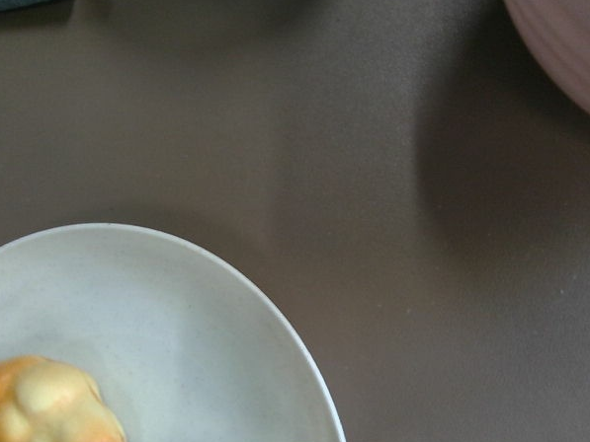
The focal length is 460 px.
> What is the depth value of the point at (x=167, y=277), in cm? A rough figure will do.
20 cm
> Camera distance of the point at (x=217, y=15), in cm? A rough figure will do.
22 cm
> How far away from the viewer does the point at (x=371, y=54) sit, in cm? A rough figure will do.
20 cm
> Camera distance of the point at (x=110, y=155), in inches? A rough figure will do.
8 in
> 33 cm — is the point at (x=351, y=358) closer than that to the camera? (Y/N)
Y
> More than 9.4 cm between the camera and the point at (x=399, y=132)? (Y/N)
Y
